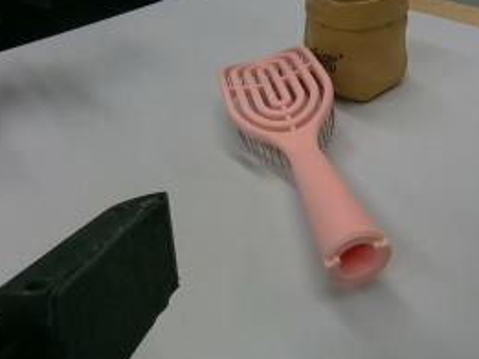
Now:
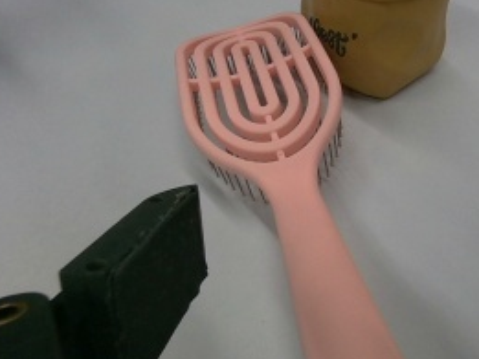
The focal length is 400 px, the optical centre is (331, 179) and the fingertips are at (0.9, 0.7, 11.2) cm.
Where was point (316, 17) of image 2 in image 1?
[315, 46]
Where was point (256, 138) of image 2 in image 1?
[276, 118]
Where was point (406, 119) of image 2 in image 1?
[383, 115]
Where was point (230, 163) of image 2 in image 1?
[259, 134]
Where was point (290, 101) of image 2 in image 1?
[298, 96]
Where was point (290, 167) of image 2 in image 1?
[300, 134]
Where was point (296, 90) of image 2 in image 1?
[302, 90]
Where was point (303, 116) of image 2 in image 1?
[307, 104]
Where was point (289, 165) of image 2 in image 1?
[298, 133]
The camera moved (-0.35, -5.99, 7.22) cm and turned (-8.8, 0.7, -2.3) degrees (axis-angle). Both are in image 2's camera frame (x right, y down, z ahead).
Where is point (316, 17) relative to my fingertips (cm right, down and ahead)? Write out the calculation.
Same point in image 1: (315, 46)
Lens distortion: small
Without the rotation = (315, 46) rotated by (8.8, -0.7, 2.3) degrees = (316, -27)
Disparity in y = -27 - 17 = -44 px
Pixels from centre = -27 - 179 = -206 px
Depth = (focal length * move down - pixels from centre * move ahead) / disparity = (400 * (-5.99) - (-206) * 7.22) / (-44) = (-2396 - (-1487.32)) / (-44) = -908.68 / (-44) = 20.7 cm
Right of the camera = (x - centre x) * depth / focal length = (316 - 331) * 20.7 / 400 = -0.8 cm
Down from the camera = (y - centre y) * depth / focal length = (17 - 179) * 20.7 / 400 = -8.4 cm
Offset = (right, down, depth) - fingertips = (-0.8, -8.4, 20.7) - (0.9, 0.7, 11.2) = (-1.7, -9.1, 9.5) cm
Between the fingers? no
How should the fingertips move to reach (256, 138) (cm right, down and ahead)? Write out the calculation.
Same point in image 1: (276, 118)
Lens distortion: small
Without the rotation = (276, 118) rotated by (8.8, -0.7, 2.3) degrees = (273, 51)
Disparity in y = 51 - 138 = -87 px
Pixels from centre = 51 - 179 = -128 px
Depth = (focal length * move down - pixels from centre * move ahead) / disparity = (400 * (-5.99) - (-128) * 7.22) / (-87) = (-2396 - (-924.16)) / (-87) = -1471.84 / (-87) = 16.9 cm
Right of the camera = (x - centre x) * depth / focal length = (256 - 331) * 16.9 / 400 = -3.2 cm
Down from the camera = (y - centre y) * depth / focal length = (138 - 179) * 16.9 / 400 = -1.7 cm
Offset = (right, down, depth) - fingertips = (-3.2, -1.7, 16.9) - (0.9, 0.7, 11.2) = (-4.1, -2.4, 5.7) cm
Between the fingers? no
